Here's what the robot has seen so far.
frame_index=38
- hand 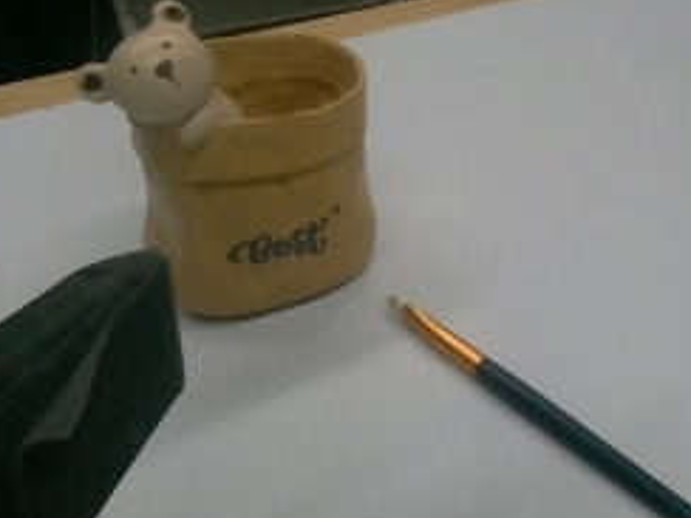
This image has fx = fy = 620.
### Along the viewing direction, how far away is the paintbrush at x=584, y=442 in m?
0.17

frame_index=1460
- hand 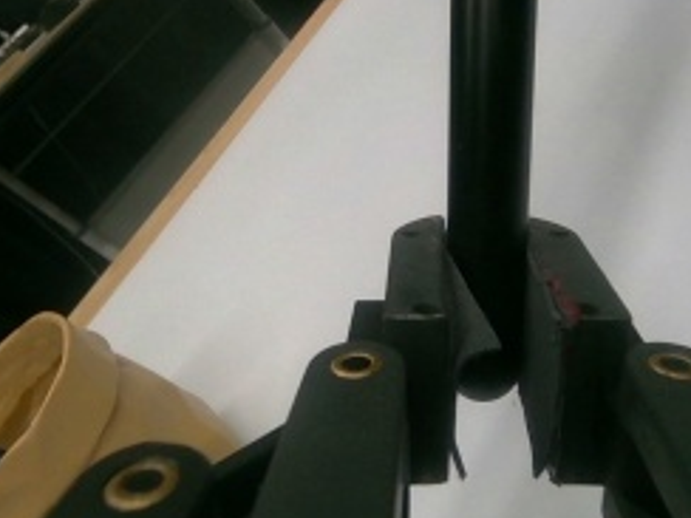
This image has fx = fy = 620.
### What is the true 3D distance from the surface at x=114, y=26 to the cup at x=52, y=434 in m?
1.60

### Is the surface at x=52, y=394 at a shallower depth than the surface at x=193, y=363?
yes

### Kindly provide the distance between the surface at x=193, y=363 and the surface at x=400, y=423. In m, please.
0.24

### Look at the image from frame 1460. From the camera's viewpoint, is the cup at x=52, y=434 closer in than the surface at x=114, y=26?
yes

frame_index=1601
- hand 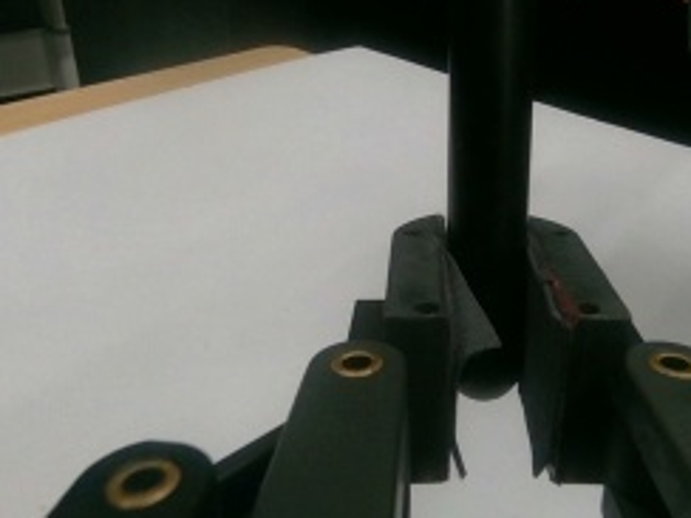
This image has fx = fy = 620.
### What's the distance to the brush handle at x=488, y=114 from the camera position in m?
0.07

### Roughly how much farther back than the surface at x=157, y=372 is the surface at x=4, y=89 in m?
1.37

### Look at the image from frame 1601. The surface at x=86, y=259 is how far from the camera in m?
0.28

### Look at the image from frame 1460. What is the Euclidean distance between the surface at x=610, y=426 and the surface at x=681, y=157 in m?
0.13

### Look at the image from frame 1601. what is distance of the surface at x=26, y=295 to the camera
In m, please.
0.26

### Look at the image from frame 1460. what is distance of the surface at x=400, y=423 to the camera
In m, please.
0.06

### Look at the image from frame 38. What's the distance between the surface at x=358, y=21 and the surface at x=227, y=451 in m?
0.40

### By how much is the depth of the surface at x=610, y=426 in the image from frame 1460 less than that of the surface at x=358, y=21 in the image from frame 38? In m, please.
0.42

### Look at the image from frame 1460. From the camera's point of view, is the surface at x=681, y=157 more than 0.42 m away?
no

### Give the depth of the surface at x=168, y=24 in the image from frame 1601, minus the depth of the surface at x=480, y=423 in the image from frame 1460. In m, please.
1.84

